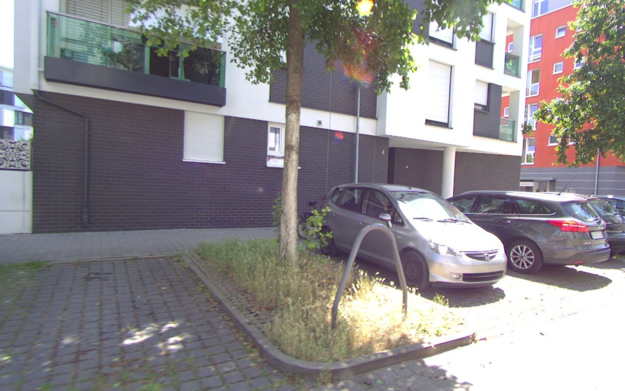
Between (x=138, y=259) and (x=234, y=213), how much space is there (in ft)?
14.5

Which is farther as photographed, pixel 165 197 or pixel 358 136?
pixel 358 136

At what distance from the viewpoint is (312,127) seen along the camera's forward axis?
11.7 meters

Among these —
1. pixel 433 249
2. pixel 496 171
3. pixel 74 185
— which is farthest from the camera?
pixel 496 171

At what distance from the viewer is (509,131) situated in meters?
16.9

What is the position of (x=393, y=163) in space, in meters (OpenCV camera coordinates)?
(3.56, -1.33, 16.04)

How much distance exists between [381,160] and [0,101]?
246ft

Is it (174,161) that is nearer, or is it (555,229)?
(555,229)

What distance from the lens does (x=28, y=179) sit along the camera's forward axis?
829 cm

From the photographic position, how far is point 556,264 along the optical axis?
7646 mm

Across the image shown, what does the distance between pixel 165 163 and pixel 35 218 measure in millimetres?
2966

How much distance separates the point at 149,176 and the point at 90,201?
1385mm

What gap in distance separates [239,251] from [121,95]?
5.46 m

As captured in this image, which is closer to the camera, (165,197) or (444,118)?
(165,197)

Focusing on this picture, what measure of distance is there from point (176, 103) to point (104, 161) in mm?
2182

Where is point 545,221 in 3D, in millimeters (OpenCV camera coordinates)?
(4248, 462, 6625)

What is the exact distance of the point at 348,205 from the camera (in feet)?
25.2

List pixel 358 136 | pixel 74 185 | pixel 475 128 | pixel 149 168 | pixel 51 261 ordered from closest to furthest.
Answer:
pixel 51 261 < pixel 74 185 < pixel 149 168 < pixel 358 136 < pixel 475 128

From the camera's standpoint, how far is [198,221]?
10.1 m

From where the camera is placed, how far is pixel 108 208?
8971 mm

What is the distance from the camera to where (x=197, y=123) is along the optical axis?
9.96m

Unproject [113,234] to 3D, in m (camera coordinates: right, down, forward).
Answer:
(-4.45, 0.83, 8.37)

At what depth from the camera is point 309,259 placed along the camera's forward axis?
18.9 ft
